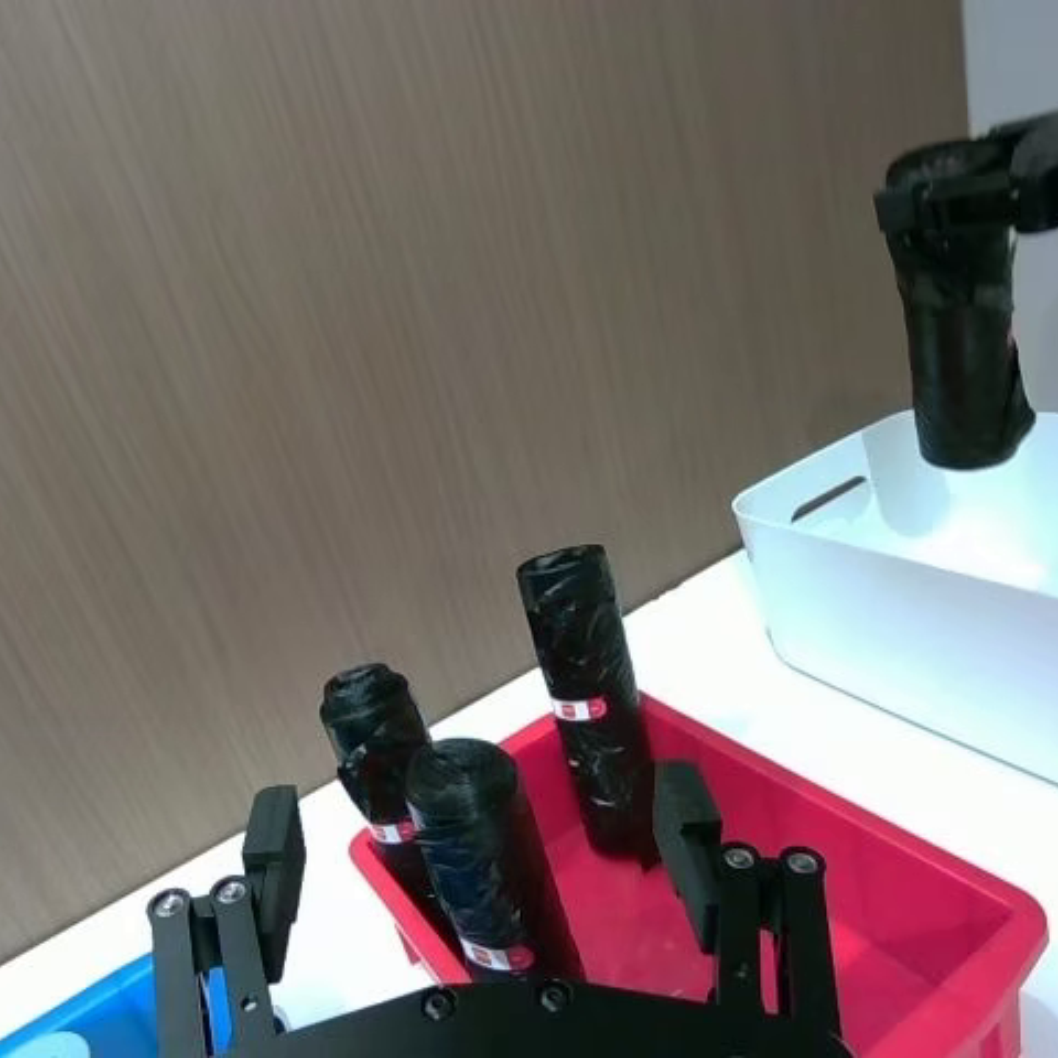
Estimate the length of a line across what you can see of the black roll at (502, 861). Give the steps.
True span ≈ 4.1 cm
Endpoints: (434, 883), (543, 848)
Apparent span = √((543 − 434)² + (883 − 848)²) = 114 px
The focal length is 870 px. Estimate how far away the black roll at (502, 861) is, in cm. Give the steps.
Depth = focal length × true span ÷ apparent span = 870 × 4.1 ÷ 114 = 31.3 cm
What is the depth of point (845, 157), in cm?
71.4
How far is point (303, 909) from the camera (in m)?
0.501
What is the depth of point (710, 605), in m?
0.678
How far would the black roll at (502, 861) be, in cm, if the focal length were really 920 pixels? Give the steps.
Depth = focal length × true span ÷ apparent span = 920 × 4.1 ÷ 114 = 33.1 cm
